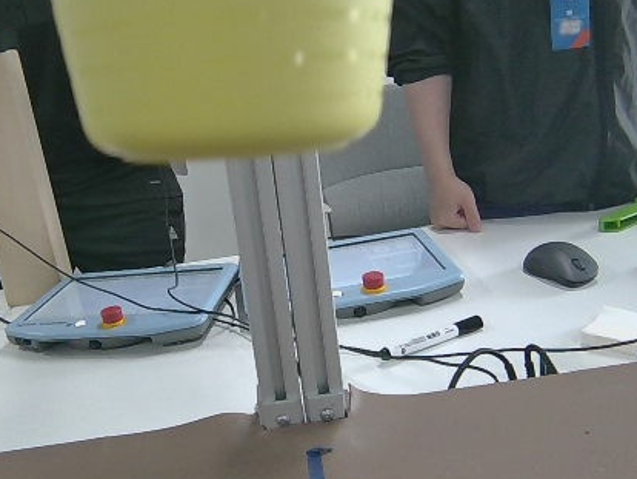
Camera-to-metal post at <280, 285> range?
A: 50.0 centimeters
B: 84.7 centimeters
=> A: 50.0 centimeters
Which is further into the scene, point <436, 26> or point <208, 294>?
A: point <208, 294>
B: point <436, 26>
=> B: point <436, 26>
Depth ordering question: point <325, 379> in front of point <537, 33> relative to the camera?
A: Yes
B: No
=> A: Yes
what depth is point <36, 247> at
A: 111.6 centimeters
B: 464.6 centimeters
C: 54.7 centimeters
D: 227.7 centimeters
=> A: 111.6 centimeters
